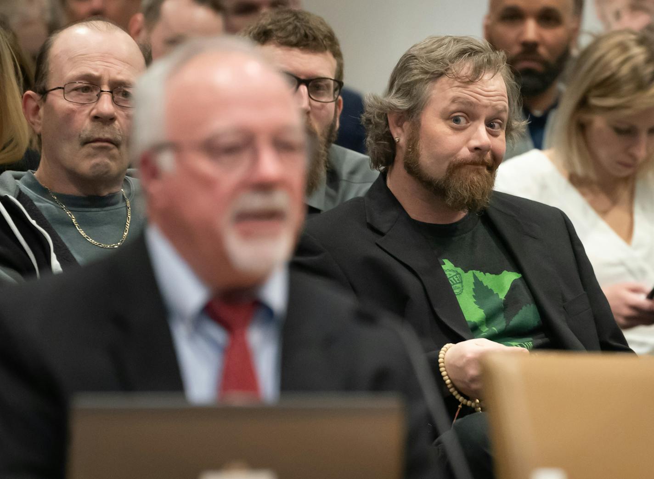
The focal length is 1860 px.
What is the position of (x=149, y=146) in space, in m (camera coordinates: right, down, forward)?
(-0.24, -0.12, 2.47)

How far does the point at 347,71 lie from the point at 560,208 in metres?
3.35

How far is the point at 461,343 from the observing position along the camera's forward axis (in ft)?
14.4

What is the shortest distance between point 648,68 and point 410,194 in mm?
1645

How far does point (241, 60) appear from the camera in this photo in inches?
97.5

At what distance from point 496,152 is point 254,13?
2.69 meters

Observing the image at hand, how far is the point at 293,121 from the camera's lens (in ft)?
8.07

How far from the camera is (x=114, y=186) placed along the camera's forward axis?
17.3 ft

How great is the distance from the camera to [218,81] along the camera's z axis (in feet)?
7.88

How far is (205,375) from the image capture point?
2469mm

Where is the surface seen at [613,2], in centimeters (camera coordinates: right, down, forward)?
(141, -116, 915)

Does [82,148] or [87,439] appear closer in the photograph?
[87,439]

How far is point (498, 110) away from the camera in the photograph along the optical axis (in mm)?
5113

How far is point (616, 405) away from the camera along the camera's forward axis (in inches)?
115

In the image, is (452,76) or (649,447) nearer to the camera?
(649,447)

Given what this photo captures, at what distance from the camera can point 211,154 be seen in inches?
93.5

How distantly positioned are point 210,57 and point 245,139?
172mm

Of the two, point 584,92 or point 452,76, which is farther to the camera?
point 584,92

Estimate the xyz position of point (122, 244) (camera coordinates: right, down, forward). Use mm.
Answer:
(-564, 13, 5125)

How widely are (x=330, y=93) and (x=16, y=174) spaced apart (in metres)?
1.21

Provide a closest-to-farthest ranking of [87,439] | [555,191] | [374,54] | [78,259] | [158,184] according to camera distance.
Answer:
[87,439], [158,184], [78,259], [555,191], [374,54]

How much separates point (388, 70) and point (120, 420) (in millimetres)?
7699

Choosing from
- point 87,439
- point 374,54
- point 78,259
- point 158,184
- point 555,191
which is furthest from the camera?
point 374,54
